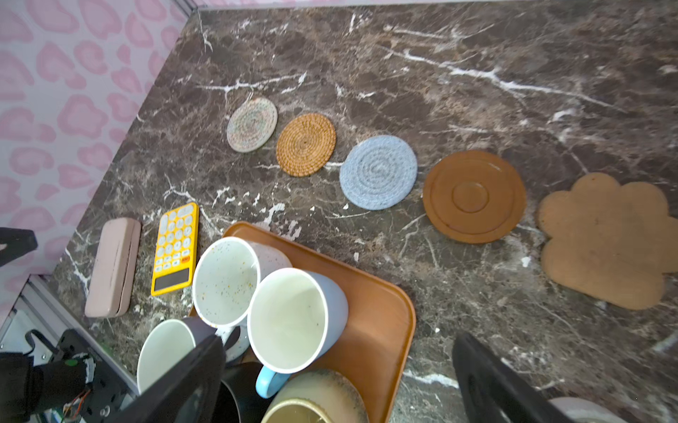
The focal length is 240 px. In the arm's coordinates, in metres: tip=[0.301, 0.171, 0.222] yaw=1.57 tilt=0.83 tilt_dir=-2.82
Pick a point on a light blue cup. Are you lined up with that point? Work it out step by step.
Light blue cup: pixel (297, 316)
Spot straight below the gripper: (392, 310)
Error right in the picture ≈ -0.110 m
Error up in the picture ≈ -0.005 m
Picture right, in the arm's axes = (cos(yaw), sin(yaw)) = (cos(1.57), sin(1.57)) = (0.001, 1.000)
Picture up, in the arm's axes = (-sin(yaw), cos(yaw)) = (-1.000, 0.001)
Move = error right * picture right + error up * picture up = -0.110 * (0.001, 1.000) + (-0.005) * (-1.000, 0.001) = (0.005, -0.110) m
New position = tip + move = (0.301, 0.171) + (0.005, -0.110) = (0.306, 0.061) m
Distance to move = sqrt(0.005^2 + (-0.110)^2) = 0.110 m
Lined up (within 0.02 m)? 0.110 >= 0.02, so no
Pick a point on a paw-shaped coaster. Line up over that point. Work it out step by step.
Paw-shaped coaster: pixel (608, 254)
Spot straight below the gripper: (392, 310)
Error right in the picture ≈ 0.214 m
Error up in the picture ≈ 0.051 m
Picture right, in the arm's axes = (cos(yaw), sin(yaw)) = (cos(1.57), sin(1.57)) = (0.001, 1.000)
Picture up, in the arm's axes = (-sin(yaw), cos(yaw)) = (-1.000, 0.001)
Move = error right * picture right + error up * picture up = 0.214 * (0.001, 1.000) + 0.051 * (-1.000, 0.001) = (-0.051, 0.214) m
New position = tip + move = (0.301, 0.171) + (-0.051, 0.214) = (0.250, 0.385) m
Distance to move = sqrt((-0.051)^2 + 0.214^2) = 0.220 m
Lined up to begin with (within 0.02 m)? 0.220 >= 0.02, so no
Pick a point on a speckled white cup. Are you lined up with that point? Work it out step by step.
Speckled white cup: pixel (236, 262)
Spot straight below the gripper: (392, 310)
Error right in the picture ≈ -0.193 m
Error up in the picture ≈ 0.057 m
Picture right, in the arm's axes = (cos(yaw), sin(yaw)) = (cos(1.57), sin(1.57)) = (0.001, 1.000)
Picture up, in the arm's axes = (-sin(yaw), cos(yaw)) = (-1.000, 0.001)
Move = error right * picture right + error up * picture up = -0.193 * (0.001, 1.000) + 0.057 * (-1.000, 0.001) = (-0.057, -0.193) m
New position = tip + move = (0.301, 0.171) + (-0.057, -0.193) = (0.244, -0.022) m
Distance to move = sqrt((-0.057)^2 + (-0.193)^2) = 0.201 m
Lined up (within 0.02 m)? 0.201 >= 0.02, so no
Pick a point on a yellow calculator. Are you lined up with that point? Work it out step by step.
Yellow calculator: pixel (177, 231)
Spot straight below the gripper: (392, 310)
Error right in the picture ≈ -0.356 m
Error up in the picture ≈ 0.118 m
Picture right, in the arm's axes = (cos(yaw), sin(yaw)) = (cos(1.57), sin(1.57)) = (0.001, 1.000)
Picture up, in the arm's axes = (-sin(yaw), cos(yaw)) = (-1.000, 0.001)
Move = error right * picture right + error up * picture up = -0.356 * (0.001, 1.000) + 0.118 * (-1.000, 0.001) = (-0.118, -0.356) m
New position = tip + move = (0.301, 0.171) + (-0.118, -0.356) = (0.183, -0.185) m
Distance to move = sqrt((-0.118)^2 + (-0.356)^2) = 0.375 m
Lined up (within 0.02 m)? 0.375 >= 0.02, so no
